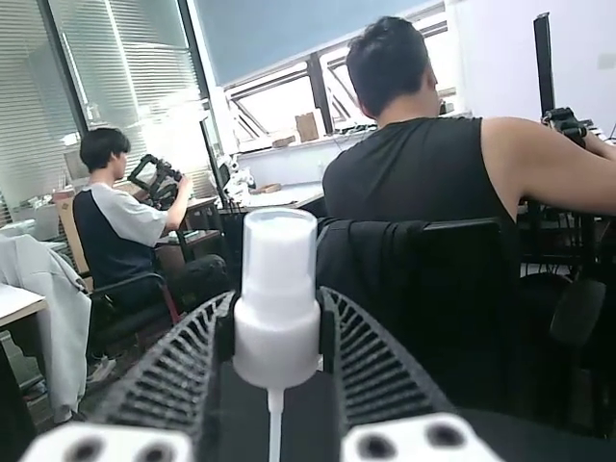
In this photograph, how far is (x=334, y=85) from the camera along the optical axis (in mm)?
2643

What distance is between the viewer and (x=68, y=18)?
9.183ft

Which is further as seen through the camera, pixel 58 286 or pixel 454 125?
pixel 58 286

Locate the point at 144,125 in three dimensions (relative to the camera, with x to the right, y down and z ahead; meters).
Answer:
(-1.128, -0.708, 3.124)

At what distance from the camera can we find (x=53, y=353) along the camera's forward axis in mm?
1402

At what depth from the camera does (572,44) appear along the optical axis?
5.981 ft

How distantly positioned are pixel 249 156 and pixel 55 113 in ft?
4.064

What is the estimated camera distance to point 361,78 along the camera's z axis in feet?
2.802

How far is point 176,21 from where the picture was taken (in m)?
3.248

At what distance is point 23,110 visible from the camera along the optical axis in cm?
263.4

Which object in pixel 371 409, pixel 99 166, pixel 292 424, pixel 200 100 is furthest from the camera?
pixel 200 100

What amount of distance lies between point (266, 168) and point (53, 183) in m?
1.336

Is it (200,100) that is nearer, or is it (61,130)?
(61,130)

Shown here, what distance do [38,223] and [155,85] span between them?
124.3 cm

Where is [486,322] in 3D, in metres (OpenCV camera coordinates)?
(0.294, 0.157, 0.703)

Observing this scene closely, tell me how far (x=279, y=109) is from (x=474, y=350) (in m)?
2.500

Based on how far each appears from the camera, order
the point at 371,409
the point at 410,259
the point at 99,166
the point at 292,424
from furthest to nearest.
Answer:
the point at 99,166
the point at 410,259
the point at 292,424
the point at 371,409

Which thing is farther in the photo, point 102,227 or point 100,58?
point 100,58

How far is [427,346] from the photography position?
734 mm

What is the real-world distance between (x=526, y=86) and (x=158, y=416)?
7.573ft

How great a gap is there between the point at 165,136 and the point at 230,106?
527 millimetres

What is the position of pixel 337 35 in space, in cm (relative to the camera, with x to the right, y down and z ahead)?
(19.7, -109.4, 252.8)

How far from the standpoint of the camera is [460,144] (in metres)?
0.717
